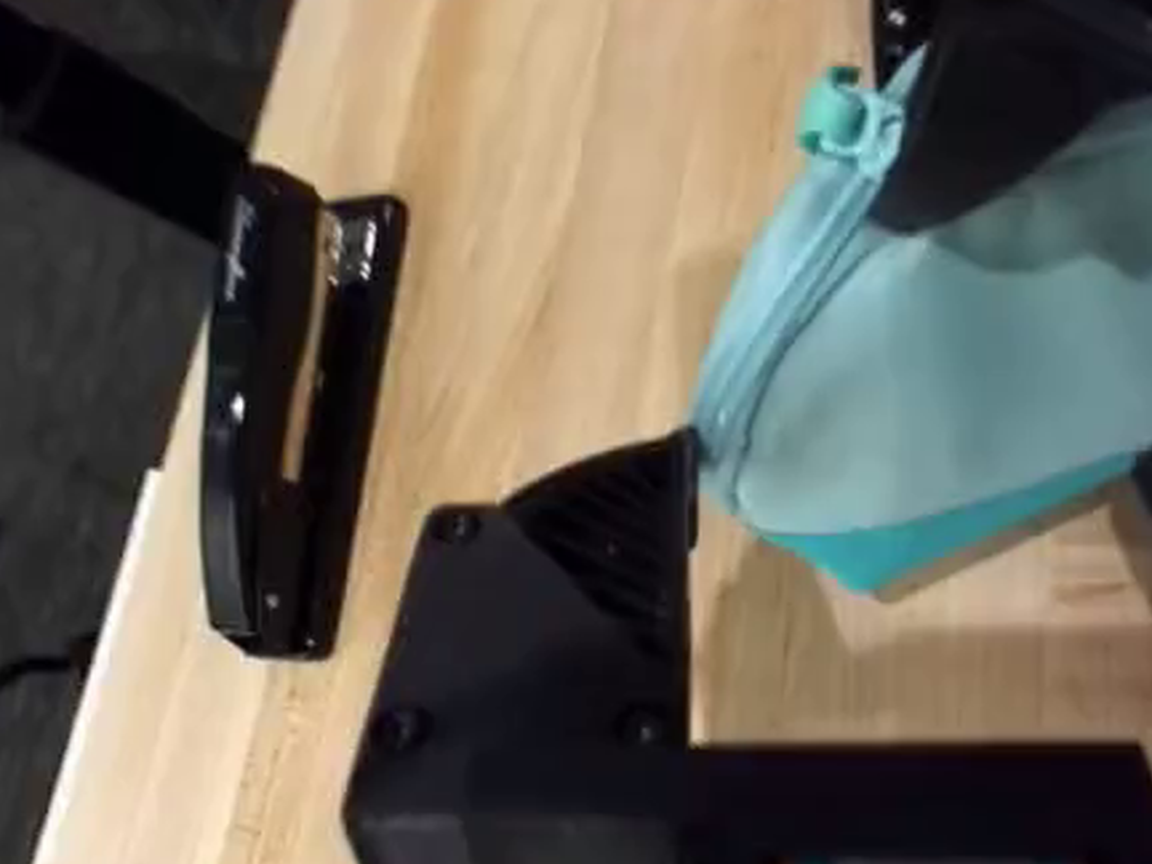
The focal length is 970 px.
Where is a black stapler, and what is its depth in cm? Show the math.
Location: (284, 412)
Edge pixels: (242, 649), (321, 197)
Apparent size = √((321 − 242)² + (649 − 197)²) = 459 px
Physical size ≈ 16.9 cm
Depth = focal length × physical size / apparent size = 970 × 16.9 / 459 = 35.7 cm
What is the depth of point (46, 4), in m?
2.249
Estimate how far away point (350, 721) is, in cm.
34.9
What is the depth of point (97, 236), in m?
1.908
